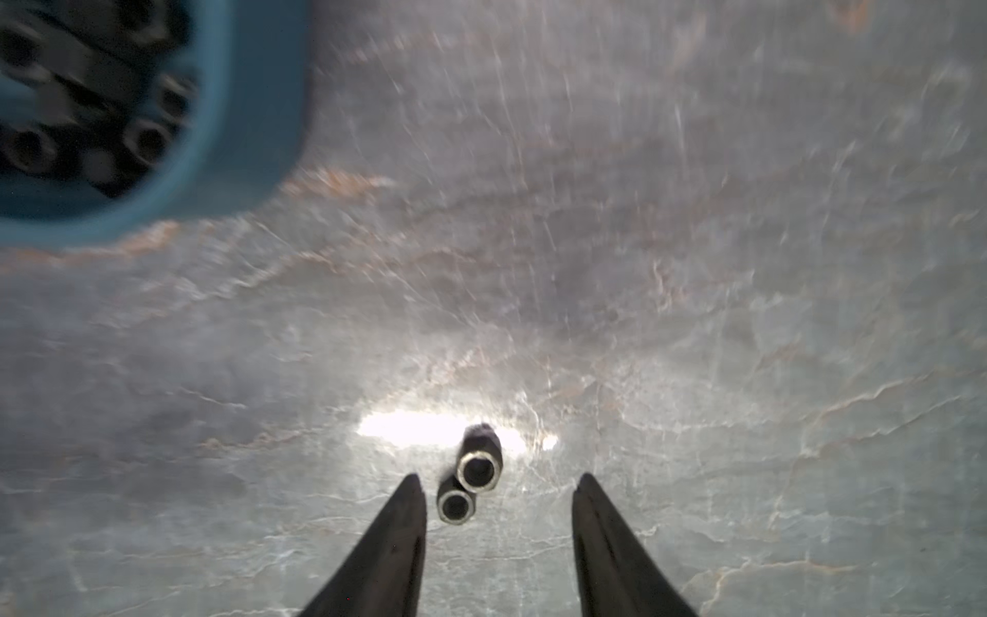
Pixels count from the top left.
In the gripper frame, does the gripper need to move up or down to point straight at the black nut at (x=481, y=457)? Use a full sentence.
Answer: To aim directly at the black nut at (x=481, y=457), the end effector must shift, in its own frame, down.
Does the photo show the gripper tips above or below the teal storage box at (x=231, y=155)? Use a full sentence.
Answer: The gripper tips appear below the teal storage box at (x=231, y=155) in the photo.
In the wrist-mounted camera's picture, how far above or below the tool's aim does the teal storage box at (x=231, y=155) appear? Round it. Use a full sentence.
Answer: To line the gripper up with the teal storage box at (x=231, y=155) in its own frame, it must move 8 cm up.
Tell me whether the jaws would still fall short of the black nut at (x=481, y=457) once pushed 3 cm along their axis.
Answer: Yes
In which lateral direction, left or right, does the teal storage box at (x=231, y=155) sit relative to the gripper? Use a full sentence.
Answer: To center on the teal storage box at (x=231, y=155), the arm must translate left.
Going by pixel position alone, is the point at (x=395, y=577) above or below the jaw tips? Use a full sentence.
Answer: The point at (x=395, y=577) appears below the jaw tips in the image.
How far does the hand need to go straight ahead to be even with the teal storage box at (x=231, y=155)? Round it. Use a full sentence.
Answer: The axial distance from the jaws to the teal storage box at (x=231, y=155) is 5 cm.
